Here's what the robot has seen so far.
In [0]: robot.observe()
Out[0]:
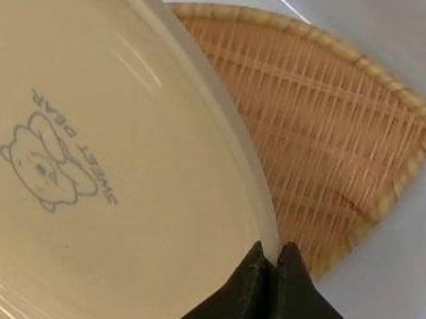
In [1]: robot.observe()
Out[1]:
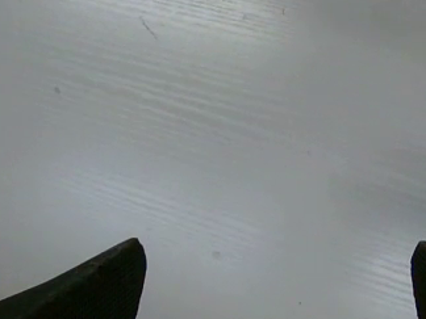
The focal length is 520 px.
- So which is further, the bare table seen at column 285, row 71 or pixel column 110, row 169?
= pixel column 110, row 169
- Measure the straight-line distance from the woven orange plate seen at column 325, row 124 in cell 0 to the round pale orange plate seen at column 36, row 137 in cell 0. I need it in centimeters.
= 19.4
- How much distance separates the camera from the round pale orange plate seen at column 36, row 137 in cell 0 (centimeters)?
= 20.0
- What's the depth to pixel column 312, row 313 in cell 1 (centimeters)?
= 31.8
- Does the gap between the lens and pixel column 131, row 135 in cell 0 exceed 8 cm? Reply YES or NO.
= YES
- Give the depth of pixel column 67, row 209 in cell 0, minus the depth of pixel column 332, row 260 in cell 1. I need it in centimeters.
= -10.0
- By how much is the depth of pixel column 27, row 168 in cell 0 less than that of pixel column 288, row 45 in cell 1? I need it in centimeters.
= 7.9
